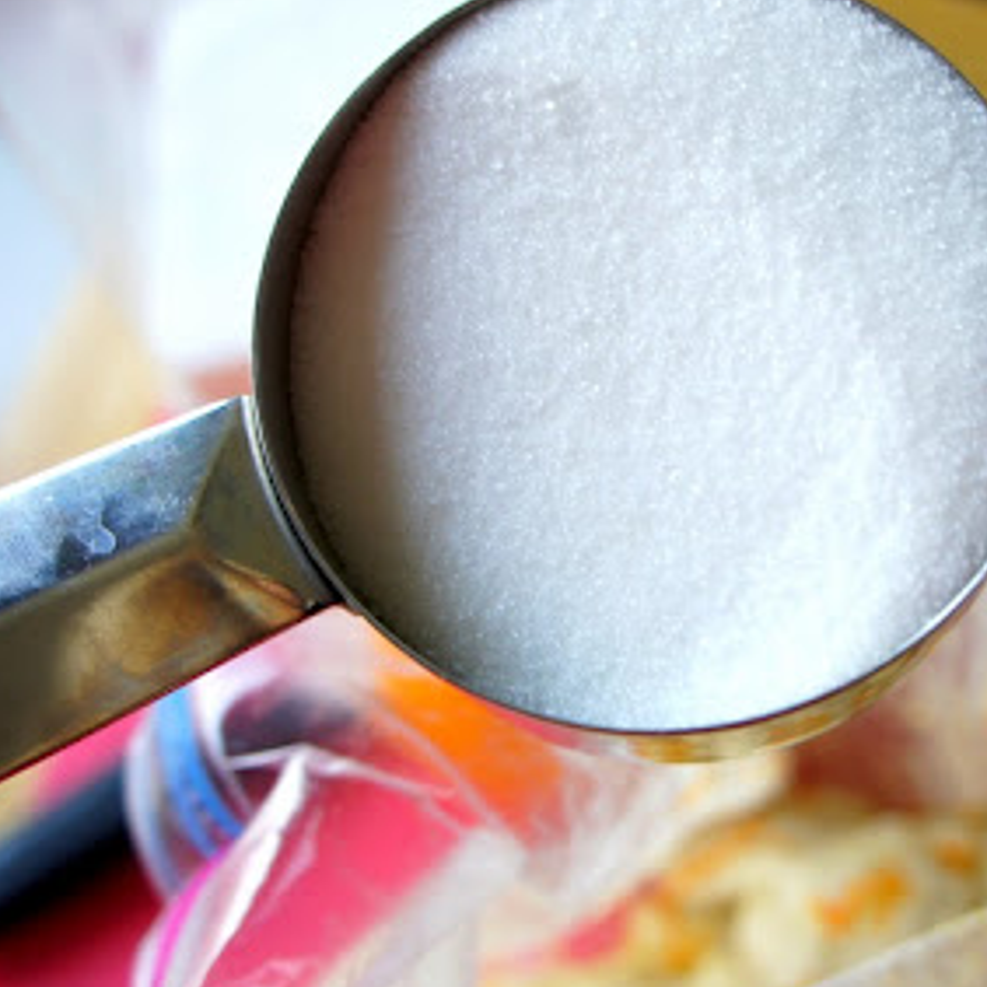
depth of the white granulated sugar seen at column 670, row 348
Measure in cm.
Answer:
14.9 centimeters.
How wide should I open the fingers to get around the white granulated sugar seen at column 670, row 348, in cm?
Answer:
6.3 centimeters.
